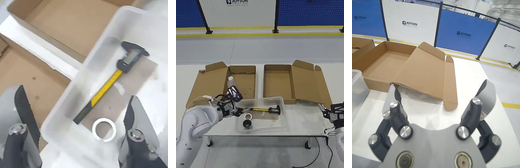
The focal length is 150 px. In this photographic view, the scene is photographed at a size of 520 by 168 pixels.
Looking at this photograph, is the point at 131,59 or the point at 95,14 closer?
the point at 131,59

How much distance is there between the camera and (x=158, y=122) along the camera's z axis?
11.77 inches

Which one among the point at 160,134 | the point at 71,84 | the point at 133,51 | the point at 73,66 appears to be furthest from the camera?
the point at 73,66

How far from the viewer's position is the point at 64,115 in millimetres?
307

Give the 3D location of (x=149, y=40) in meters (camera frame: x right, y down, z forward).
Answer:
(0.150, -0.100, 0.350)

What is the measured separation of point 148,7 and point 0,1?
215.3cm

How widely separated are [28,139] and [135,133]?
6.7 centimetres

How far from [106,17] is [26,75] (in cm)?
27.7

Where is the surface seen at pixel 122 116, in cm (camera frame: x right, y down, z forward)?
(8.3, 7.0, 31.6)

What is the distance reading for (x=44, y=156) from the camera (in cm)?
31.1

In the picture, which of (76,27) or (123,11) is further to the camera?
(76,27)

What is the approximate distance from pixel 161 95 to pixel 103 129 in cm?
14.5

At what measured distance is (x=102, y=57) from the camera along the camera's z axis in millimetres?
343

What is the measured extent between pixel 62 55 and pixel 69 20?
11.8cm

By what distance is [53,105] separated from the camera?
1.157 ft

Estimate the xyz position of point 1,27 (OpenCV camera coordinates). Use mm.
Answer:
(-284, -196, 498)

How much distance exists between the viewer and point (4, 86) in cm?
40.0

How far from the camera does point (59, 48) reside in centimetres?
40.5

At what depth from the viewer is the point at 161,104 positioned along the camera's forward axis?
0.312 metres

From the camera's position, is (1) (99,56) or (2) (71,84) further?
(1) (99,56)

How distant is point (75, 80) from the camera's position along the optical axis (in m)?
0.272

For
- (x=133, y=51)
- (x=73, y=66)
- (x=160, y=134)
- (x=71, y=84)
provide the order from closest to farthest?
(x=71, y=84), (x=160, y=134), (x=133, y=51), (x=73, y=66)

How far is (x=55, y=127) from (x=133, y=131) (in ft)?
0.735
